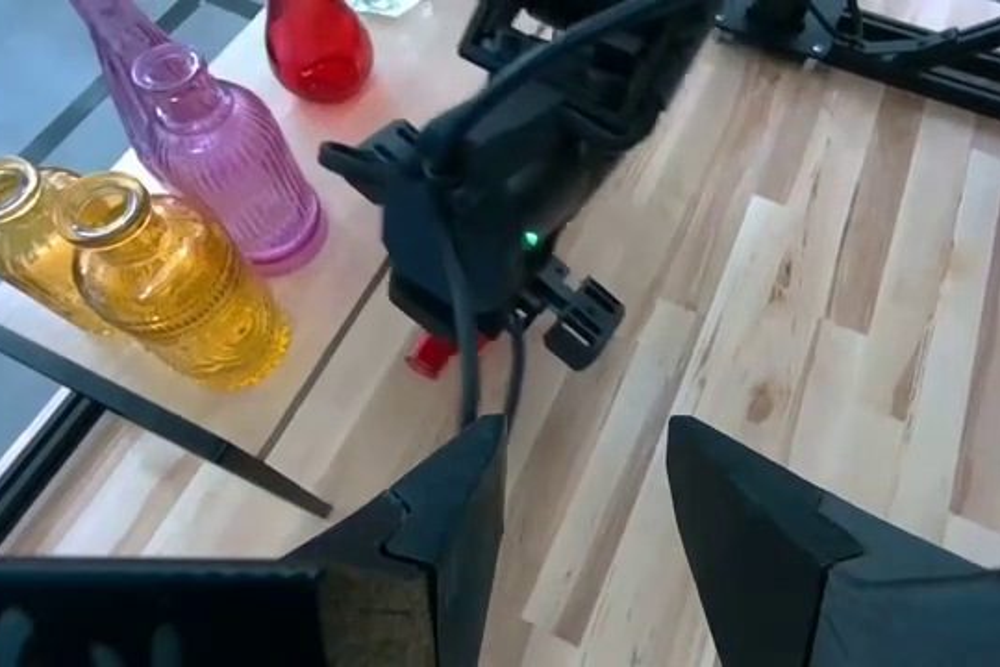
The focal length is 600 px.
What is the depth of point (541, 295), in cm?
35.0
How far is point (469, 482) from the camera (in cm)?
7.7
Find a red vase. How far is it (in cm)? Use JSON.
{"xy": [317, 36], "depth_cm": 37.8}
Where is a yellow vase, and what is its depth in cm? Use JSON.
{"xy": [169, 284], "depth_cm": 24.6}
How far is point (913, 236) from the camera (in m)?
0.557
